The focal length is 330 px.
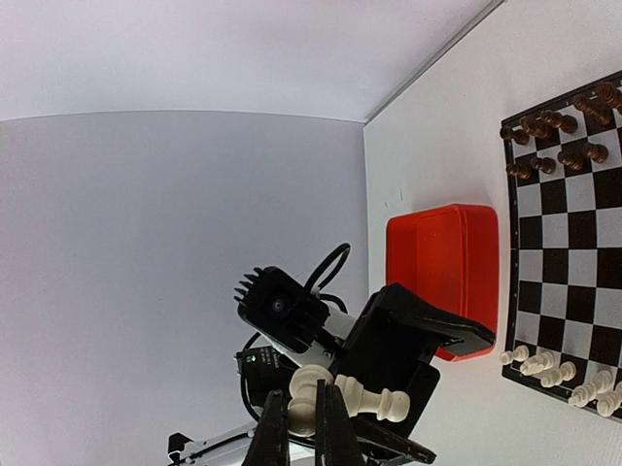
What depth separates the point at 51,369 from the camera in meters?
0.553

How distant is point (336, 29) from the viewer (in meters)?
0.432

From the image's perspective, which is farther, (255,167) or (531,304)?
(255,167)

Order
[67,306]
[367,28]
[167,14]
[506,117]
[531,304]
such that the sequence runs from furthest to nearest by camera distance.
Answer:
1. [67,306]
2. [367,28]
3. [167,14]
4. [506,117]
5. [531,304]

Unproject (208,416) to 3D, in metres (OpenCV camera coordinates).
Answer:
(-0.205, 0.394, 0.625)

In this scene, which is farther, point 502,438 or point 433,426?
point 433,426

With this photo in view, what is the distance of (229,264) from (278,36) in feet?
1.450

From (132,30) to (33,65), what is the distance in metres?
0.229

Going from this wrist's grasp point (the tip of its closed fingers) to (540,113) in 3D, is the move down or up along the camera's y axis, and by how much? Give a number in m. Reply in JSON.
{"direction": "up", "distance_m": 0.171}

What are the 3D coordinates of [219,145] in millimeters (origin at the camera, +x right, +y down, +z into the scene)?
(-184, -191, 692)

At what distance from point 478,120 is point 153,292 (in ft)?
2.123

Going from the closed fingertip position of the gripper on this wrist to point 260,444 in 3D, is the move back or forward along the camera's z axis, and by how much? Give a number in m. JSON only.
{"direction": "back", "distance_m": 0.030}

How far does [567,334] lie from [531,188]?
0.146m

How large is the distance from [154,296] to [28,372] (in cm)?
38.4

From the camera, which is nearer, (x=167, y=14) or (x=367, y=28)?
(x=167, y=14)

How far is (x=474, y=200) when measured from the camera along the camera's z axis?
1.272ft

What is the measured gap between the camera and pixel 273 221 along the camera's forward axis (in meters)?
0.701

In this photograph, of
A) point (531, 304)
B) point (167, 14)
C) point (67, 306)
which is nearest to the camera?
point (531, 304)

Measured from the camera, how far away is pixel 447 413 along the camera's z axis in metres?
0.406

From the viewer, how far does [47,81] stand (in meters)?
0.468

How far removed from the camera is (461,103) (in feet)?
1.316

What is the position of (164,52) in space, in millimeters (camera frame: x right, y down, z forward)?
(-229, -297, 463)

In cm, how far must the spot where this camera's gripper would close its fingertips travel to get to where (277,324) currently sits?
9.2

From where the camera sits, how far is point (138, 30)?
395 mm

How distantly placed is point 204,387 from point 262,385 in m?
0.463

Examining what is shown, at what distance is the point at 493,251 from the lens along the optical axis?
340 mm

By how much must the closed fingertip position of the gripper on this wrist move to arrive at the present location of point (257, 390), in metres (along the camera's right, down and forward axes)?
(-0.038, 0.077, 0.158)
